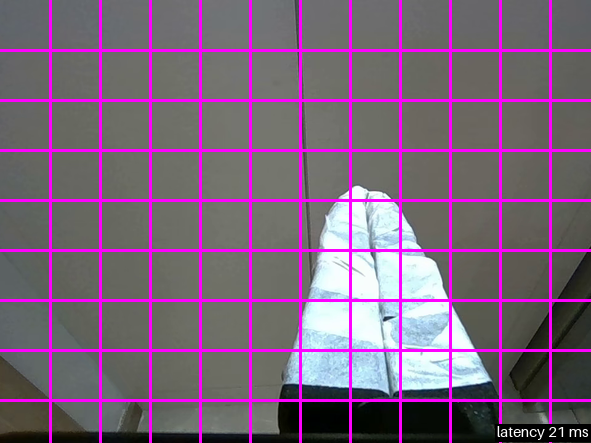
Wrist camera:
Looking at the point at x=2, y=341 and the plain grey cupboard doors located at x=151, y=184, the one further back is the point at x=2, y=341.
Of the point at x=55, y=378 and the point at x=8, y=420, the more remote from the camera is the point at x=55, y=378.
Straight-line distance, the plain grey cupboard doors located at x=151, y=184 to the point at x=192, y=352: 606 mm.
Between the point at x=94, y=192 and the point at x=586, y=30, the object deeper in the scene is the point at x=94, y=192.
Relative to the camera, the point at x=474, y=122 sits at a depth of 642 mm.
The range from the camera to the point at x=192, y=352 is 1150 mm.
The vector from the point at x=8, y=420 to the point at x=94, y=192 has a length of 582 mm.
